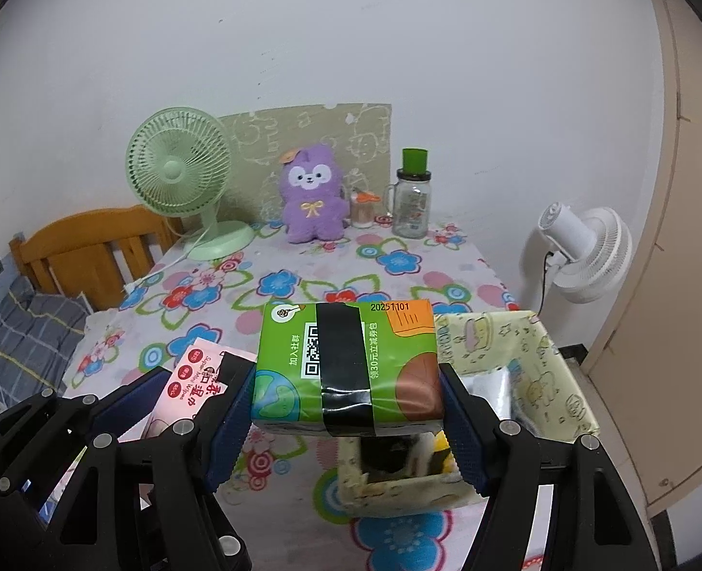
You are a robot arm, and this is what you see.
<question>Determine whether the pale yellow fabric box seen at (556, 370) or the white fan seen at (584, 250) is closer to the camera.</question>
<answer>the pale yellow fabric box</answer>
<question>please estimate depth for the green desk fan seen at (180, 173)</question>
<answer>around 43.1 cm</answer>
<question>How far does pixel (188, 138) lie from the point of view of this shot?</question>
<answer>around 41.0 cm</answer>
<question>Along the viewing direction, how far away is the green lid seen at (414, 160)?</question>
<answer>around 53.9 cm</answer>
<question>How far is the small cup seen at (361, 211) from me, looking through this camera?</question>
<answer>around 64.5 cm</answer>
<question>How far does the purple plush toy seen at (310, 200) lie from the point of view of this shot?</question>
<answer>around 58.5 cm</answer>
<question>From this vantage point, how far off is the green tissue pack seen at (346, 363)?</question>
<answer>around 10.6 cm</answer>
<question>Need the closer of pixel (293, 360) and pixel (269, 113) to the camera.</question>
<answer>pixel (293, 360)</answer>
